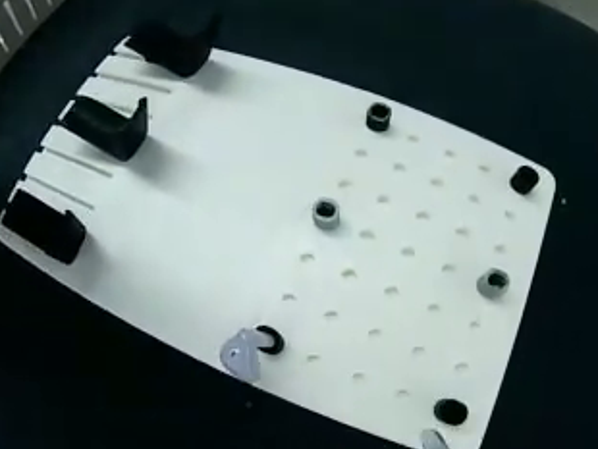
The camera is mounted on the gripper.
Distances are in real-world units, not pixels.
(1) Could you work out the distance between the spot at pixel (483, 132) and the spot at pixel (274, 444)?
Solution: 195 millimetres
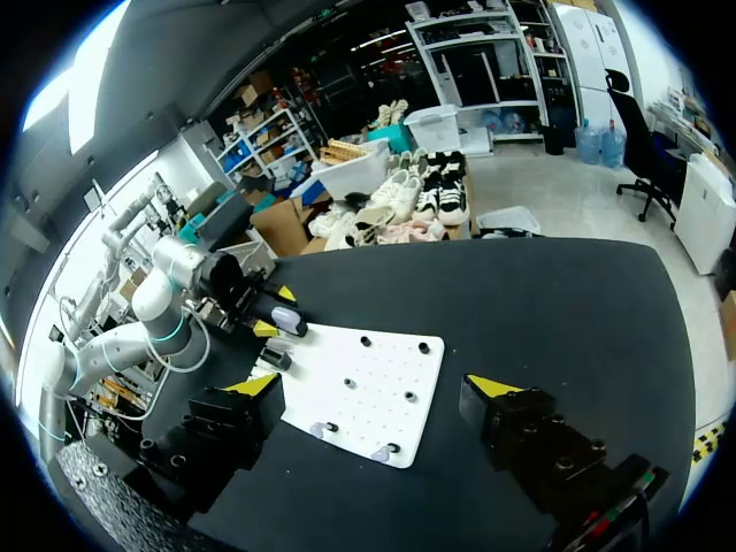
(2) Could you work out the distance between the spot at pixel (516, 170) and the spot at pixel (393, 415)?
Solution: 2425 millimetres
